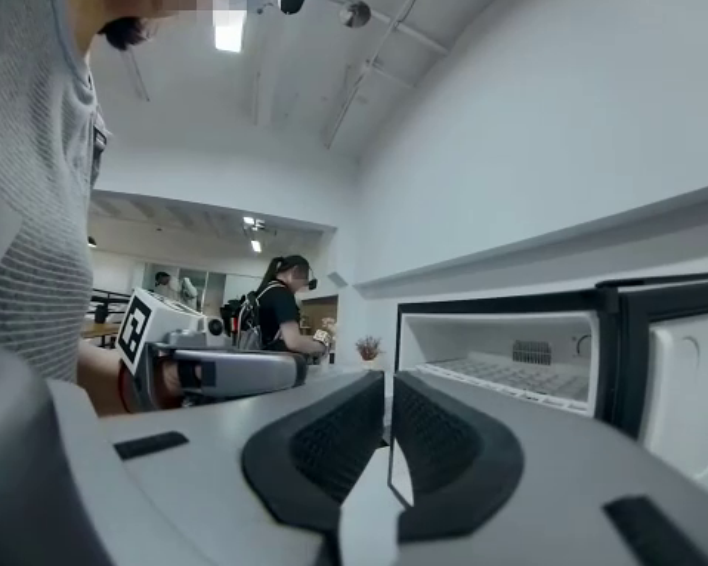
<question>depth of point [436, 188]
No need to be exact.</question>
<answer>Somewhere near 119 cm.</answer>
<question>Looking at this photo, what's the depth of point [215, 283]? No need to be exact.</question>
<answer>The depth is 514 cm.</answer>
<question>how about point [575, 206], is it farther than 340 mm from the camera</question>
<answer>yes</answer>
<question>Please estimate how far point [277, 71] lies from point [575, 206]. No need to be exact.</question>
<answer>The distance is about 238 cm.</answer>
